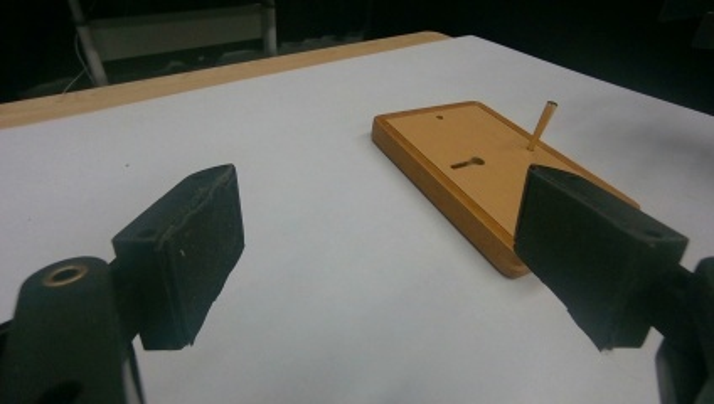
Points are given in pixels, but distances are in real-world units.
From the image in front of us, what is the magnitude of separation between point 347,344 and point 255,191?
0.127 m

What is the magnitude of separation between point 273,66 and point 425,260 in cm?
35.2

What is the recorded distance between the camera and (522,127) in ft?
1.227

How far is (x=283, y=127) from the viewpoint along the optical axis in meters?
0.323

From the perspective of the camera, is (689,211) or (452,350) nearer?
(452,350)

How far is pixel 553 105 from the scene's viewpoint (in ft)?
0.955

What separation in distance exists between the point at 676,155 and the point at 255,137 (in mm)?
406

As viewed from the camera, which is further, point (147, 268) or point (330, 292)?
point (330, 292)

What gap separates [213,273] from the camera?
8.3 centimetres

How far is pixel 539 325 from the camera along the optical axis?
19.3 centimetres

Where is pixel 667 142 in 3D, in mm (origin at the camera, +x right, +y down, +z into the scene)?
(326, -63, 381)

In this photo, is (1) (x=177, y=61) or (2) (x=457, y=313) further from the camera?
(1) (x=177, y=61)

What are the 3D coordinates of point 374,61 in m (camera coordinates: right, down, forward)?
(0.023, -0.186, 0.480)

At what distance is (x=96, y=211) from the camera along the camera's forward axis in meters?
0.221

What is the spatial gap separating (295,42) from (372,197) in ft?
6.260

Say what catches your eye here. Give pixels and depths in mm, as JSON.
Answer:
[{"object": "thin wooden peg", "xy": [539, 125], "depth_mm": 295}, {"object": "board", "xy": [489, 172], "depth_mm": 265}]

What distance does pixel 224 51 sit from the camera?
1.805 m

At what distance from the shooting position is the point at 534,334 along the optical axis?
7.44 inches
